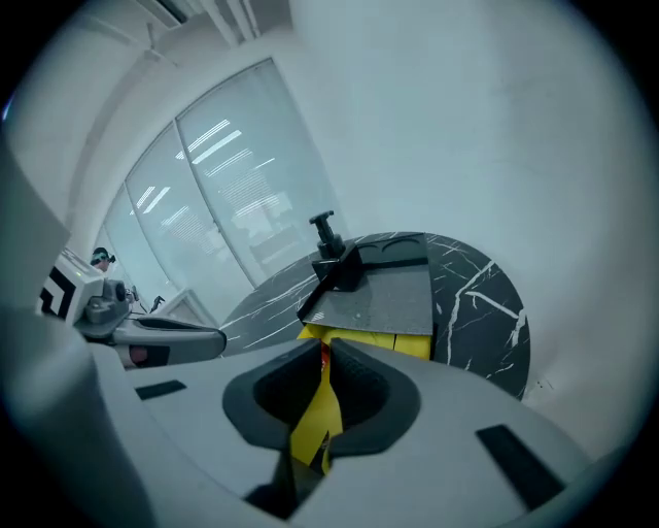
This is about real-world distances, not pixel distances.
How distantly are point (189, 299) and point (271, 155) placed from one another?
2.015m

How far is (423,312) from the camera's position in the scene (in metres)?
0.173

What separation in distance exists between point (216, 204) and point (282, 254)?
868 millimetres

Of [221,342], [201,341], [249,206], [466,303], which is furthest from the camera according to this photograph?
[249,206]

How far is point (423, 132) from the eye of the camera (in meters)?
0.359

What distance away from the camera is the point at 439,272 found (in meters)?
0.305

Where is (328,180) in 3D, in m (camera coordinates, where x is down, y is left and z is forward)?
(-0.679, 0.003, 1.207)

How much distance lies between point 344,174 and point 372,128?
1.759ft

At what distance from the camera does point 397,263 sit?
0.903 feet

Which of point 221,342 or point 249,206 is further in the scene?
point 249,206

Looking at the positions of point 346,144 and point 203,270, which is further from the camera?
point 203,270

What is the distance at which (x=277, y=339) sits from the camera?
324mm

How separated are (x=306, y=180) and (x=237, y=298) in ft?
4.923

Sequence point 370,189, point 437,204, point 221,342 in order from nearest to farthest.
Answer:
point 221,342 → point 437,204 → point 370,189

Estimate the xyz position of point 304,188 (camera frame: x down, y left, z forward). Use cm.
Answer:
(-62.4, 21.0, 122.3)

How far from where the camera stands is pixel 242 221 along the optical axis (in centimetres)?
131.0

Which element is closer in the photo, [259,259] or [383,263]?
[383,263]

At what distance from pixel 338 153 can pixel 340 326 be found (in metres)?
1.261

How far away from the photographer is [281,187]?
1.209 meters

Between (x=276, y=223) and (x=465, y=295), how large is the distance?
4.566ft

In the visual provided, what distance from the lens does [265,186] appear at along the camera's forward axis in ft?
3.917

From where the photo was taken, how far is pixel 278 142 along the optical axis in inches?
41.21

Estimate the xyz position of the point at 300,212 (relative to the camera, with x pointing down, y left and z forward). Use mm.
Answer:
(-434, 255, 1312)
